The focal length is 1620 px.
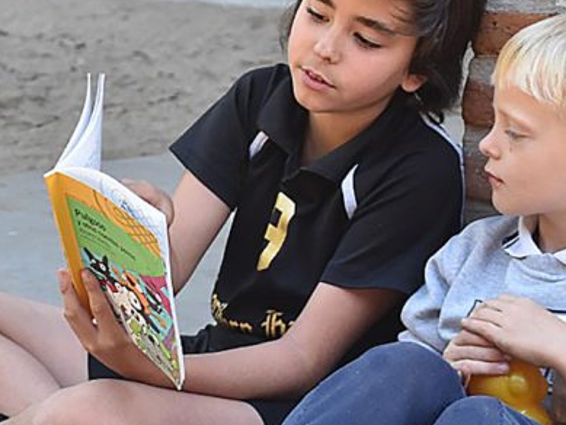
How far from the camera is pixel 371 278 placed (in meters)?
2.58

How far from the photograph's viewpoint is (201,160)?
2860 millimetres

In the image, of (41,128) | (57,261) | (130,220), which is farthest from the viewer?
(41,128)

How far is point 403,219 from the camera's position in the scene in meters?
2.63

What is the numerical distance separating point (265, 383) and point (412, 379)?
482 mm

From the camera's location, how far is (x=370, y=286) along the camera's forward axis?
2.57m

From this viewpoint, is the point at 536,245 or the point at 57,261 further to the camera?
the point at 57,261

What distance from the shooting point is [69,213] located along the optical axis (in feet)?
7.52

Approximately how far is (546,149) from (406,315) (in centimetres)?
36

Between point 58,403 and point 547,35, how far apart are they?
3.02ft

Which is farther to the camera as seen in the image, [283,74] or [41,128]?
[41,128]

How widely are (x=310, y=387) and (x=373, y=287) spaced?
0.66 ft

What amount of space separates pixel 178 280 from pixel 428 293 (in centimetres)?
51

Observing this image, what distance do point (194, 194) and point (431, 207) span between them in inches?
17.6

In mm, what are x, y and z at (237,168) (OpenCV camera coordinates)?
(-80, -78, 2869)

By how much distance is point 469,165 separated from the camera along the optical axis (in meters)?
2.87

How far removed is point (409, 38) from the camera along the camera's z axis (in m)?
2.64

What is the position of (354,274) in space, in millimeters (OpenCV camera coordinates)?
(113, 98, 2589)

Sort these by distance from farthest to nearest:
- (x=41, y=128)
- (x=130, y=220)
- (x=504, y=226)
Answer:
(x=41, y=128) → (x=504, y=226) → (x=130, y=220)

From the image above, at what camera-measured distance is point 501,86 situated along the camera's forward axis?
2408mm

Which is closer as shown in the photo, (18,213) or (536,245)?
(536,245)

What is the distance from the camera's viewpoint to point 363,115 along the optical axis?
2746 millimetres

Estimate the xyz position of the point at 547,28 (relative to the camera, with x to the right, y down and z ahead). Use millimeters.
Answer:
(387, -269, 2411)
